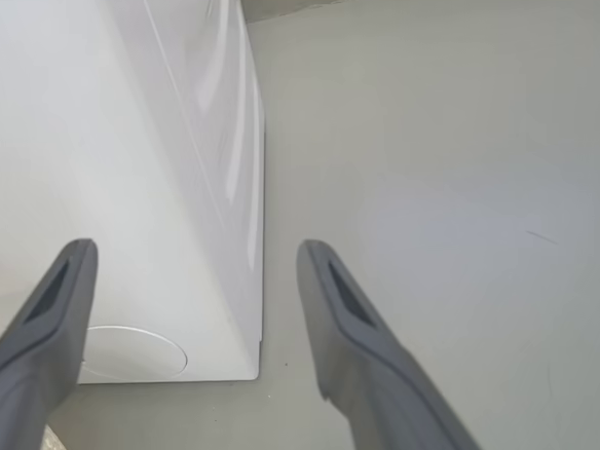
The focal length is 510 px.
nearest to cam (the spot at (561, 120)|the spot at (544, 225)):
the spot at (544, 225)
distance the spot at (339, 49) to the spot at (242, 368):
21.2 in
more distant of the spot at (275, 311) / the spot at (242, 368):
the spot at (275, 311)
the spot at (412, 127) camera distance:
25.1 in
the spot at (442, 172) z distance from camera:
23.0 in
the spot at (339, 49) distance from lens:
30.5 in
